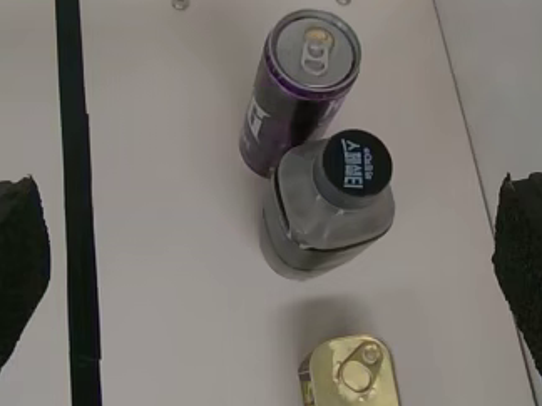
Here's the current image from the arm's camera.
camera frame: the location of the purple can at (308,69) relative to the black cap at (357,161), as left/right, up/down, forward/back distances? [centimeters] Count right and up and forward as positive. Return JSON. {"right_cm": -2.6, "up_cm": 5.1, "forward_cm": 2.9}
Hey, quick question: would the black cap at (357,161) be narrow enough for the gripper if the fingers open to 2 centimetres? Return JSON. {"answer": false}
